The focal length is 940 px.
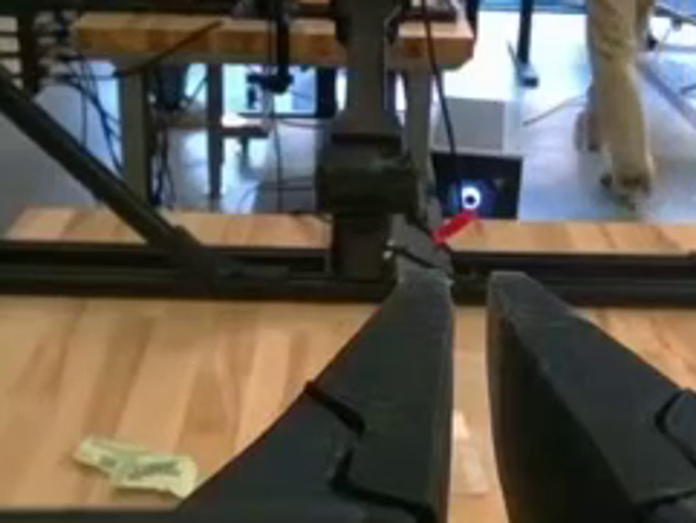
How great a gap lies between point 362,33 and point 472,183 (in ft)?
4.74

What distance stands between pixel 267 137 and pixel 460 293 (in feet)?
7.35

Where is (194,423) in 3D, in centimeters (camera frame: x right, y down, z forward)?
(-10.9, 11.4, 69.6)

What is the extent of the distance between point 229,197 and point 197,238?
5.995 feet

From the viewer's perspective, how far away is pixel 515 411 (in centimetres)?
9.3

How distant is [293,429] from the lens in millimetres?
72

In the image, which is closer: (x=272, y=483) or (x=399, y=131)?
(x=272, y=483)

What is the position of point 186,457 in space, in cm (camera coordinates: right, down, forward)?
(-10.8, 13.1, 66.1)

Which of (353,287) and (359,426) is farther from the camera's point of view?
(353,287)

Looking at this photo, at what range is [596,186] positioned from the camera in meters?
3.18

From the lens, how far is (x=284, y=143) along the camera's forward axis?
3061 mm

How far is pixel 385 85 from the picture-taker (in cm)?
81.9

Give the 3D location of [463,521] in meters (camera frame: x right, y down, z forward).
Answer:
(0.074, 0.163, 0.612)

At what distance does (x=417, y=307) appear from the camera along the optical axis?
0.316 feet

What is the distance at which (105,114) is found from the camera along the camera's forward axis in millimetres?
2097

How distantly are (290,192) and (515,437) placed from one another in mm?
2719

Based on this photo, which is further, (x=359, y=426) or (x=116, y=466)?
(x=116, y=466)

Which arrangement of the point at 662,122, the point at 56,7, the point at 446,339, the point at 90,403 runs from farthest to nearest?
the point at 662,122 → the point at 56,7 → the point at 90,403 → the point at 446,339

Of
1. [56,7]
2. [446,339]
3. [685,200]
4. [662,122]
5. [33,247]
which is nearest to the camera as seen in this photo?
[446,339]

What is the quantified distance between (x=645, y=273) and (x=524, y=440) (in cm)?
83.5

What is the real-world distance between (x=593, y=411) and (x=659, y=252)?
0.90 meters

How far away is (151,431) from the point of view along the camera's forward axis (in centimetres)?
68.9

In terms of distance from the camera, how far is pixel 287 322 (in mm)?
827
